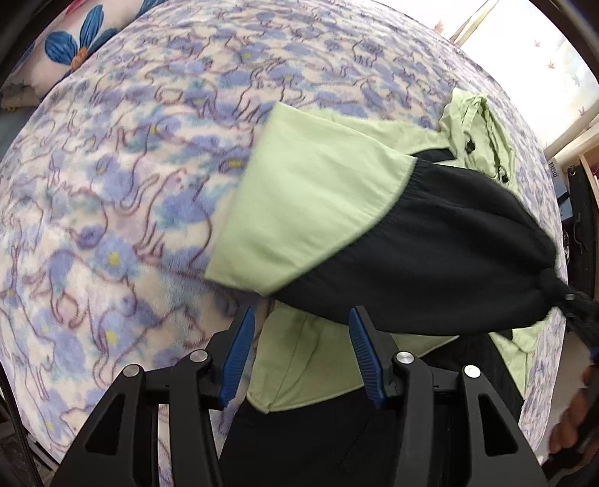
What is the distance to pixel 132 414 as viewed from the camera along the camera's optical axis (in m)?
0.043

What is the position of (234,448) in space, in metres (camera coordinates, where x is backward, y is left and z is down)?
(-0.155, 0.061, 0.192)

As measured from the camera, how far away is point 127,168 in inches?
8.13

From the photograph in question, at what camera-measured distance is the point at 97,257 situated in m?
0.177

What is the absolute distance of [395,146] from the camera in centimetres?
29.2

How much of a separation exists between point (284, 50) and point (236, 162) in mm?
253

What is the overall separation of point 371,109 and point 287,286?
0.306 metres

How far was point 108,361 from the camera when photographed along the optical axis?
153 mm

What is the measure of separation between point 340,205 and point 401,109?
11.33 inches

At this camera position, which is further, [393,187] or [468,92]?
[468,92]

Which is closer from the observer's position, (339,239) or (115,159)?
(339,239)

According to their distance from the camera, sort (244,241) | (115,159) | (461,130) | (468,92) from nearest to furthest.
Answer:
1. (244,241)
2. (115,159)
3. (461,130)
4. (468,92)

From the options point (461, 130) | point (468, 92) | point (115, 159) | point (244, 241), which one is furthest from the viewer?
point (468, 92)

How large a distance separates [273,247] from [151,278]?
0.424 ft

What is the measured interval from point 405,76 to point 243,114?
352mm

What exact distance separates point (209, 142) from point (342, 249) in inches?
7.70

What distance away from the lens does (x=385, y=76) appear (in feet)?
1.136

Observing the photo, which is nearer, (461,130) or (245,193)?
(245,193)

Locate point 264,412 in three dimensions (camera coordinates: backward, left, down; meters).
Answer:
(-0.174, 0.032, 0.153)

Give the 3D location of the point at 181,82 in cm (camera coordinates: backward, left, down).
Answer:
(-25.1, 16.8, -23.3)

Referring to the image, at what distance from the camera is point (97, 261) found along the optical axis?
17.6cm

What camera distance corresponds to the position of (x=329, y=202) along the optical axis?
17.3cm

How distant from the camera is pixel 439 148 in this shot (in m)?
0.308
